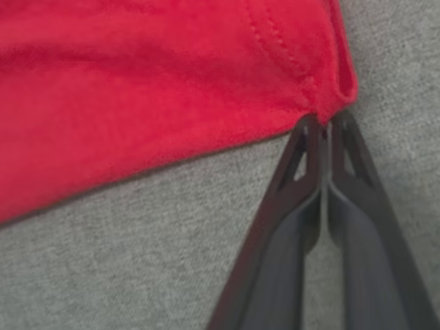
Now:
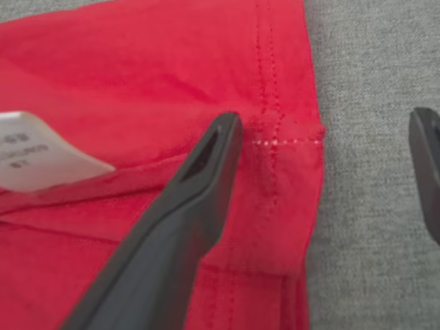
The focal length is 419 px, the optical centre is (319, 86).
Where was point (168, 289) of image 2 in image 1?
on the gripper
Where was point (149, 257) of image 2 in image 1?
on the gripper
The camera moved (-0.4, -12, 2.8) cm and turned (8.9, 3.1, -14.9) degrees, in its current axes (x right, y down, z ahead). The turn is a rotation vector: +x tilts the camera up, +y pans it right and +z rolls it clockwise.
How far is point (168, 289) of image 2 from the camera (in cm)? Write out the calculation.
Match in image 1: it moves with the camera, so can't triangulate
Depth by eye ≈ 6.7 cm
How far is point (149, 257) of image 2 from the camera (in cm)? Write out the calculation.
Match in image 1: it moves with the camera, so can't triangulate
Depth by eye ≈ 6.9 cm
